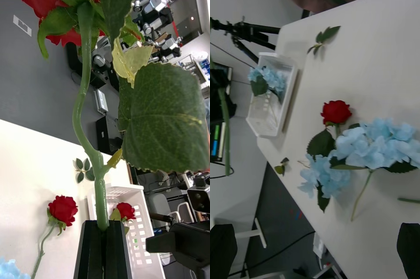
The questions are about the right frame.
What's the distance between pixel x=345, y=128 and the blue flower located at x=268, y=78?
1.5 feet.

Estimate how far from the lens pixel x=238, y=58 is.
7.0 feet.

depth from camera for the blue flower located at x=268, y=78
2.6 feet.

